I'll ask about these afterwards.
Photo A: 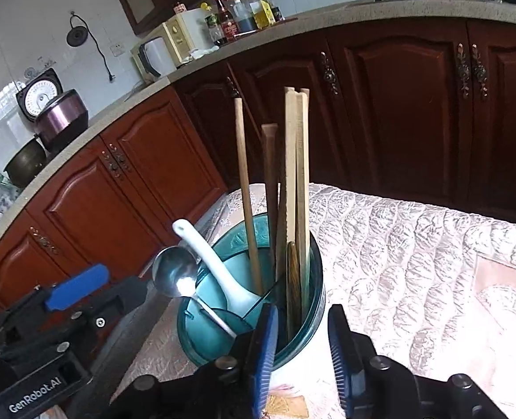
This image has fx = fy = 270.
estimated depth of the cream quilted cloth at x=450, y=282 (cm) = 21.5
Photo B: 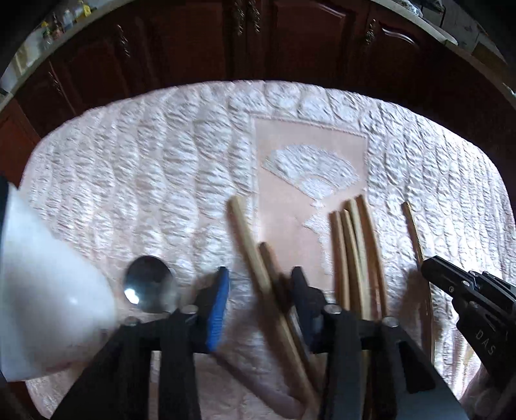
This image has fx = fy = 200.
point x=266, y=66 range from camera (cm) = 58.9
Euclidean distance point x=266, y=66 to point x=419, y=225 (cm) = 74.9
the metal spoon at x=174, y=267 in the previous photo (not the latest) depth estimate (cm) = 20.0
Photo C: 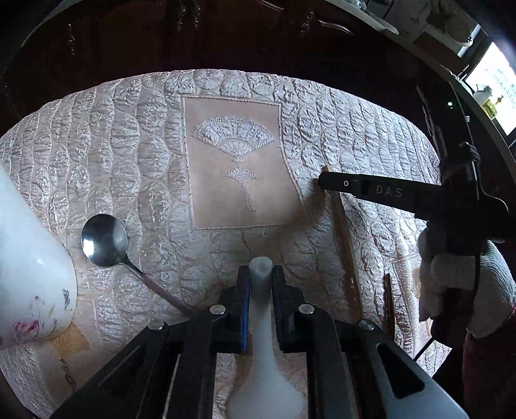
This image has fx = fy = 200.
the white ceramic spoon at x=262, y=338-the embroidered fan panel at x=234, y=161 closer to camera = white ceramic spoon
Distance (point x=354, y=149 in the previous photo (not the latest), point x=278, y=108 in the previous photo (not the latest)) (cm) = 9.6
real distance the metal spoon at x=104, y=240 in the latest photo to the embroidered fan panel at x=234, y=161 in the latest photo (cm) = 13.1
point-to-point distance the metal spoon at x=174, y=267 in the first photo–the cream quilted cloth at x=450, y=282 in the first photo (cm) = 26.0
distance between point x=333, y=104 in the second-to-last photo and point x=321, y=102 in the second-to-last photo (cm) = 1.5
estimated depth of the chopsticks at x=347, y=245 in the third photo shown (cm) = 17.9
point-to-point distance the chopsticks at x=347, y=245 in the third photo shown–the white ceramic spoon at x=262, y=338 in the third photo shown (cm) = 11.8
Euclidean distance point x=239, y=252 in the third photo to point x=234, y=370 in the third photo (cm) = 9.2
